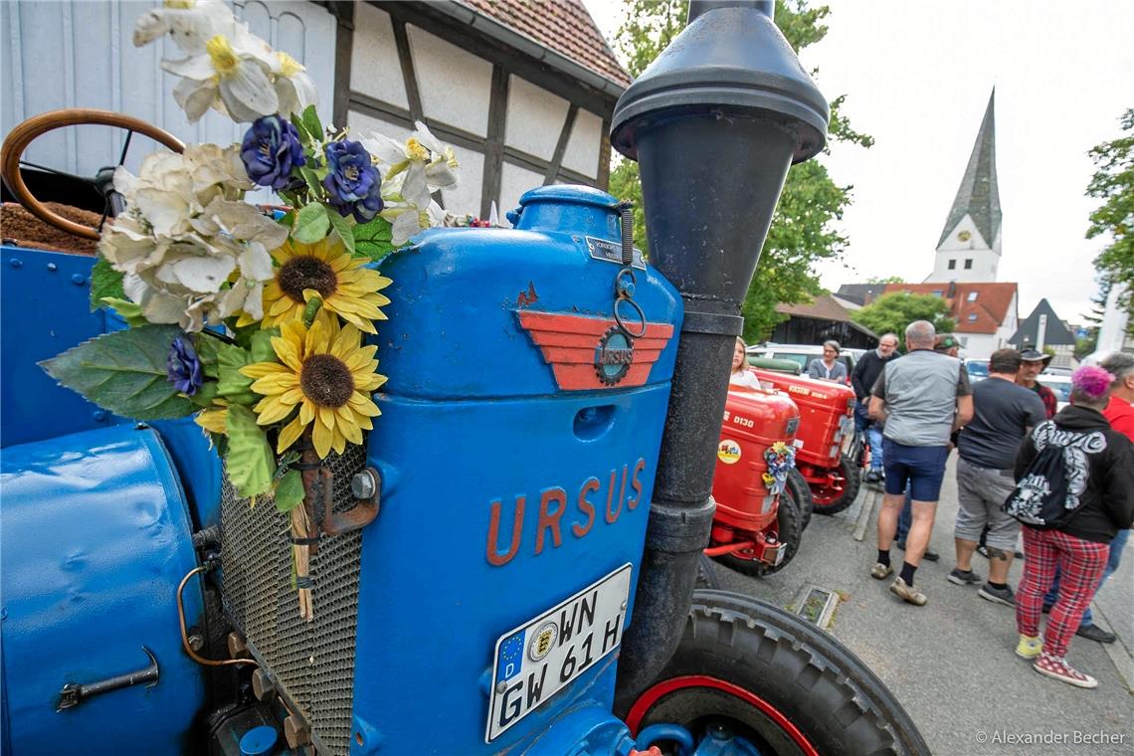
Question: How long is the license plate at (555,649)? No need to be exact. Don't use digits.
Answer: Forty-one centimetres

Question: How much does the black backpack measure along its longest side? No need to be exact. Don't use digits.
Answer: Forty-four centimetres

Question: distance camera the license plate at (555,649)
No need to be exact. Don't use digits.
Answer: One hundred twenty-three centimetres

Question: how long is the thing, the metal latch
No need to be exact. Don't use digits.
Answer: Nineteen centimetres

